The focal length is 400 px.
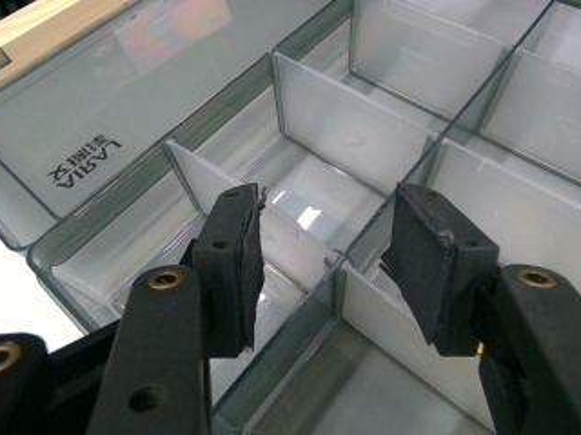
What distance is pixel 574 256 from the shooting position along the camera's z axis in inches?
4.25

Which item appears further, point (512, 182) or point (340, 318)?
point (340, 318)

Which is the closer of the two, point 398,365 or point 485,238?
point 485,238

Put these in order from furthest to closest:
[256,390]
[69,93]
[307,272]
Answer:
[69,93], [307,272], [256,390]

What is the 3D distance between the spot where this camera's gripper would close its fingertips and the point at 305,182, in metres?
0.048

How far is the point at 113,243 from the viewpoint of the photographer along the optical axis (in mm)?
149

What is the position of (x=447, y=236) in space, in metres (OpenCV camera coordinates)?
(0.026, 0.003, 0.065)

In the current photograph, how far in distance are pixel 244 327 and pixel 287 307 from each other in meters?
0.060

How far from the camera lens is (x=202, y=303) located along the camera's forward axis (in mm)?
62

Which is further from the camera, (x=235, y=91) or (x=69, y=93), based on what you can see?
(x=69, y=93)

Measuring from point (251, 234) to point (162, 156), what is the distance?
0.057 metres

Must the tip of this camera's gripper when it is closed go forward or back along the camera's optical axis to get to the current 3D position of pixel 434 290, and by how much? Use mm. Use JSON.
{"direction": "back", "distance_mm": 43}

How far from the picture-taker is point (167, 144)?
0.117 metres

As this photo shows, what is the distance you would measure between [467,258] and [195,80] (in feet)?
0.551

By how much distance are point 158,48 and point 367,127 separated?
0.136 m

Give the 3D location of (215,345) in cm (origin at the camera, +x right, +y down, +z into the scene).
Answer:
(-1.3, 2.3, 7.1)

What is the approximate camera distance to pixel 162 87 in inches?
7.54

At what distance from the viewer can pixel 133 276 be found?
141 millimetres

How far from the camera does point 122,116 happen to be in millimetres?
184

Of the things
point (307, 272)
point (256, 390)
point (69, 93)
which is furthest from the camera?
point (69, 93)

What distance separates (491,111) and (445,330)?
11.3cm

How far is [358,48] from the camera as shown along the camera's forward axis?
171 mm

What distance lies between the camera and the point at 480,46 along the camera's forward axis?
0.134m

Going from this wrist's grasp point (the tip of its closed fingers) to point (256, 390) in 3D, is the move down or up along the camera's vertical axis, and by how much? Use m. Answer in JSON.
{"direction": "down", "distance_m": 0.041}

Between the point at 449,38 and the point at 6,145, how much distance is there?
0.633 ft

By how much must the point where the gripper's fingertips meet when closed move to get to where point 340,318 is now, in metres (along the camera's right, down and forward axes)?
(0.003, 0.030, 0.015)

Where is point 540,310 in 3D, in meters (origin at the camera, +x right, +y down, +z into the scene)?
(0.032, 0.012, 0.049)
